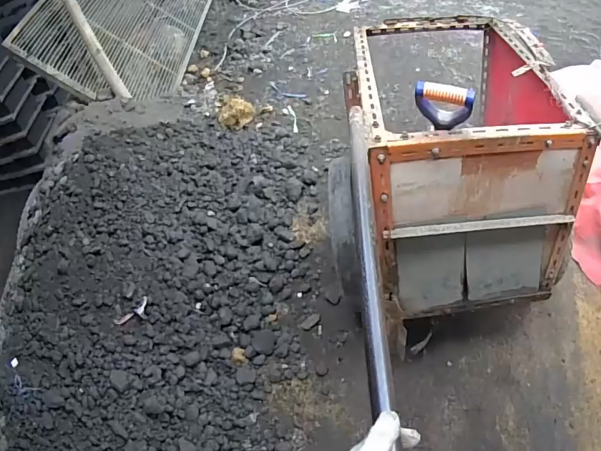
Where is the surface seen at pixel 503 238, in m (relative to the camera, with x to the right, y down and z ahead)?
(0.494, 0.030, 0.998)

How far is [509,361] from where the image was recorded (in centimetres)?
137.0

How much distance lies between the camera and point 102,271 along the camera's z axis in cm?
158.1

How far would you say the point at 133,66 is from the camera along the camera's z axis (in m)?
2.58

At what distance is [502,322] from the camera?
141.2 cm

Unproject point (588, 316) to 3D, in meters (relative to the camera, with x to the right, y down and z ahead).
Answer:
(1.094, 0.355, 1.408)

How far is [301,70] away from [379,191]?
218.7 centimetres

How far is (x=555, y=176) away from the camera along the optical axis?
86.4 centimetres

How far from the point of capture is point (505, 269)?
1067mm

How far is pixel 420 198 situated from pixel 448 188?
2.59 inches

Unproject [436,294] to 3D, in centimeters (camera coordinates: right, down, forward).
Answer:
(36.5, 18.8, 113.9)

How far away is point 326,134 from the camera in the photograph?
2.39m

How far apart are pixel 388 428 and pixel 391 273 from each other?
2.246ft

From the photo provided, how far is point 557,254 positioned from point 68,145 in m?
2.12

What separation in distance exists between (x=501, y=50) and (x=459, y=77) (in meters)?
1.27

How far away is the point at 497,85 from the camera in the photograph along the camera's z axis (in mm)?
1381

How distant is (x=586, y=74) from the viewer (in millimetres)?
1889
